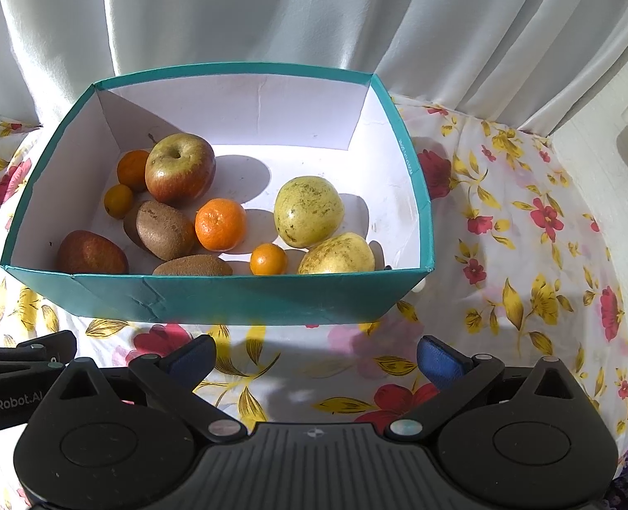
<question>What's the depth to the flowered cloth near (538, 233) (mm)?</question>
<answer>Maybe 333mm.</answer>
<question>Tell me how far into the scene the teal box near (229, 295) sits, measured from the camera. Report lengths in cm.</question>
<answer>Depth: 16.6cm.</answer>
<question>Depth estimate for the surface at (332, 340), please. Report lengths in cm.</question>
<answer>It's 24.2cm away.</answer>
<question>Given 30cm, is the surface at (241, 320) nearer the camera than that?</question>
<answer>yes</answer>
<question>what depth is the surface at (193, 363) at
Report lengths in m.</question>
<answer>The camera is 0.104m from the surface at (193, 363).</answer>
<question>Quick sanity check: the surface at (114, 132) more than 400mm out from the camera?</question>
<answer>no</answer>
